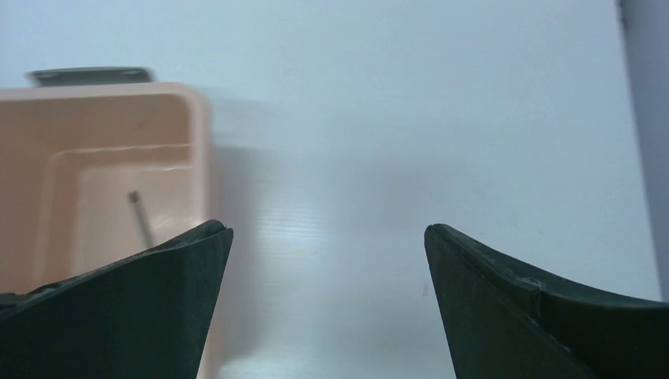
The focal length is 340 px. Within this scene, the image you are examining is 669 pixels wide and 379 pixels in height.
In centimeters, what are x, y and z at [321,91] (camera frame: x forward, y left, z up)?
(44.7, 1.4, 12.6)

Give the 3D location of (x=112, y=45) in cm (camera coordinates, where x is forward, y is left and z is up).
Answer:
(43.4, 28.3, 18.4)

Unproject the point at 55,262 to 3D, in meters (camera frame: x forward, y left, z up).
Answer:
(0.356, 0.292, -0.079)

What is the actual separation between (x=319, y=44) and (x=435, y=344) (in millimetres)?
405

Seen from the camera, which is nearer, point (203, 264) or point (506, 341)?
point (506, 341)

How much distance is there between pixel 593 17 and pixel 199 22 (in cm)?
56.8

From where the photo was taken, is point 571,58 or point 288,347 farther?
point 571,58

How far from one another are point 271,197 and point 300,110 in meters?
0.120

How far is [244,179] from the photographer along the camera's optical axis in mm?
412

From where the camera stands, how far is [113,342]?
0.233 ft

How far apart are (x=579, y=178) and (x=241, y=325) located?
465 millimetres

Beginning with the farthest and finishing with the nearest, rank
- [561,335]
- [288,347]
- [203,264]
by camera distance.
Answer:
[288,347]
[203,264]
[561,335]

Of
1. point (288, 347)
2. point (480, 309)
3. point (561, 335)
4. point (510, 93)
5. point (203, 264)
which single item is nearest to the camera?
point (561, 335)

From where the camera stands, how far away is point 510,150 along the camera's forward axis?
0.447m

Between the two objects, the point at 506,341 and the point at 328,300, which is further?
the point at 328,300

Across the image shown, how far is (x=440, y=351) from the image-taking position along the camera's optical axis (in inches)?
15.30

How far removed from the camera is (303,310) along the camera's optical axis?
0.386 meters

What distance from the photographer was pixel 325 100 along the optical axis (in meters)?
0.444

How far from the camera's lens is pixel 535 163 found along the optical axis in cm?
44.6

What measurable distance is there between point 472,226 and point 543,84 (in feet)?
0.761

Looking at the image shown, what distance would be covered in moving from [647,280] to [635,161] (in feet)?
0.522

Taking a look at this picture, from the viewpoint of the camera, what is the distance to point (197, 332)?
0.377 ft

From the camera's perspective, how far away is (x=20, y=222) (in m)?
0.322
